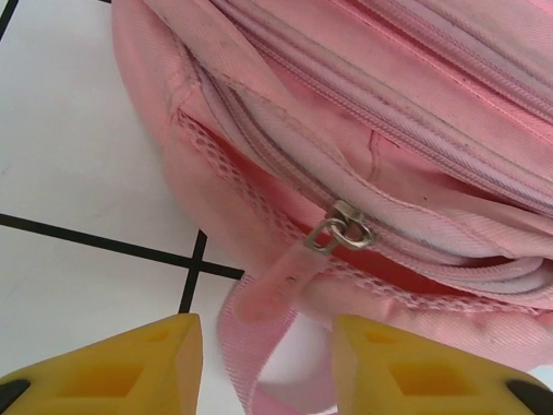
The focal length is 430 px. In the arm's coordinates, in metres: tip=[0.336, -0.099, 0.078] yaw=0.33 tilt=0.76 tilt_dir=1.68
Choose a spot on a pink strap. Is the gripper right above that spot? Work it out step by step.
Pink strap: at (253, 351)
Spot straight below the gripper: (229, 321)
Gap right in the picture ≈ 0.009 m
Gap up in the picture ≈ -0.011 m
Picture right, in the arm's axes = (cos(yaw), sin(yaw)) = (cos(0.33), sin(0.33)) = (0.946, 0.324)
Picture up, in the arm's axes = (-sin(yaw), cos(yaw)) = (-0.324, 0.946)
Move = gap right · picture right + gap up · picture up = 0.009 · (0.946, 0.324) + (-0.011) · (-0.324, 0.946) = (0.012, -0.007) m
New position = tip + move = (0.336, -0.099) + (0.012, -0.007) = (0.348, -0.106) m
Distance to move = √(0.012² + (-0.007)²) = 0.014 m
Lined up (within 0.02 m)? 0.014 < 0.02, so yes
